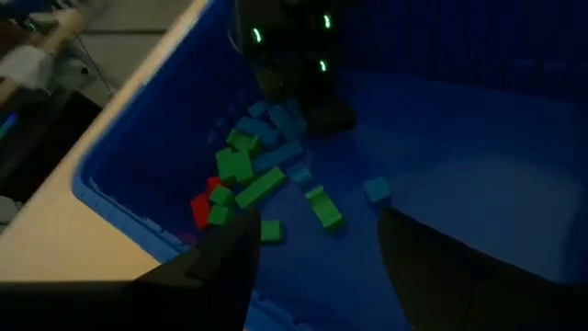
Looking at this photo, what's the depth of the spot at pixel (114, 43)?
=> The spot at pixel (114, 43) sits about 314.3 centimeters away.
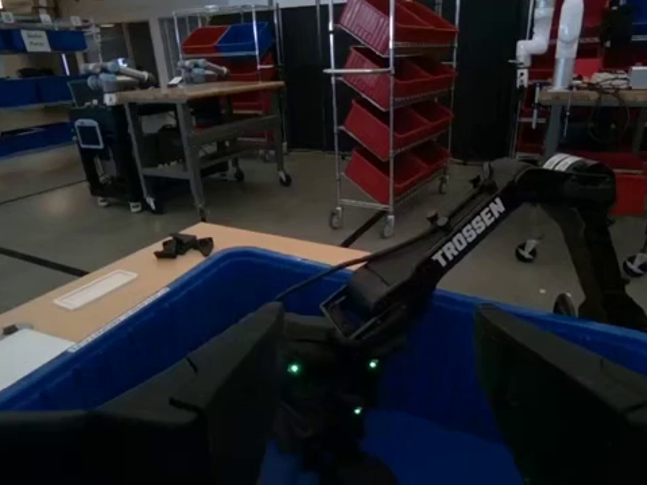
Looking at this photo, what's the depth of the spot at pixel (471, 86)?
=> The spot at pixel (471, 86) sits about 394.5 centimeters away.
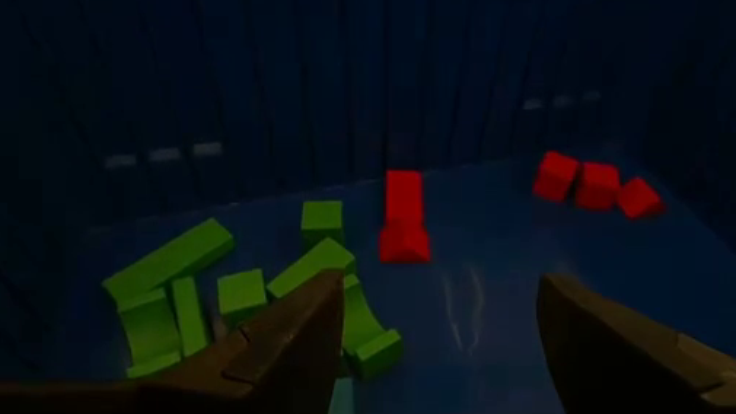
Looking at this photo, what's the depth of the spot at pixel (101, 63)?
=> The spot at pixel (101, 63) sits about 32.0 centimeters away.
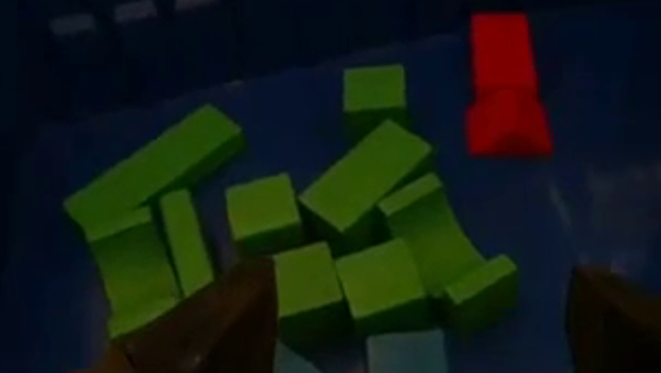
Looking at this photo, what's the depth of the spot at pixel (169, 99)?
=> The spot at pixel (169, 99) sits about 41.1 centimeters away.
